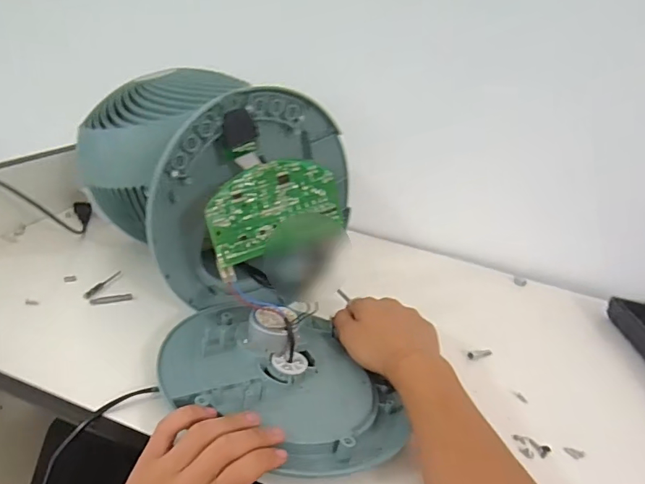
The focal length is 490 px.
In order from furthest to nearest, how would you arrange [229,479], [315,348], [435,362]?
1. [315,348]
2. [435,362]
3. [229,479]

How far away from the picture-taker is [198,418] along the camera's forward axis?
1.165 ft

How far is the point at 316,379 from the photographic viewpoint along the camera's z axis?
0.448 metres

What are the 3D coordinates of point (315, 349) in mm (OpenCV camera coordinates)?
(-9, 108, 484)

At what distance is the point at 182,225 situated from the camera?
49.2 cm

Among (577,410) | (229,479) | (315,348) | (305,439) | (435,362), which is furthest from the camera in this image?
(577,410)

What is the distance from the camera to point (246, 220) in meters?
0.455

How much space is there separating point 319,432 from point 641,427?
35.2 cm

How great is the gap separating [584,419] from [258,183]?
40.8 cm

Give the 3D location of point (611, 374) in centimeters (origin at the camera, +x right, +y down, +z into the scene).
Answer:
(32.5, 15.6, 61.1)

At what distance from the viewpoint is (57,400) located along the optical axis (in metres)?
0.380

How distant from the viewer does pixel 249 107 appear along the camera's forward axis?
19.24 inches

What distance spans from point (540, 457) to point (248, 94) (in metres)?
0.431

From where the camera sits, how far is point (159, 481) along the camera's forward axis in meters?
0.327

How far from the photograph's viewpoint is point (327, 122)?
546 mm

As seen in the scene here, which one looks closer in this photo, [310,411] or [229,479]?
[229,479]

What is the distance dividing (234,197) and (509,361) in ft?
1.232

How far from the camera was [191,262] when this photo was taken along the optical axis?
20.27 inches

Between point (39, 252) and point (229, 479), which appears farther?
point (39, 252)

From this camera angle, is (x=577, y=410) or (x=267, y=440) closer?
(x=267, y=440)

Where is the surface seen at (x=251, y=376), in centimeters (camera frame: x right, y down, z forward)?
(-6.5, 12.2, 42.5)

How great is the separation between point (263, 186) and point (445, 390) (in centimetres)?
24.1
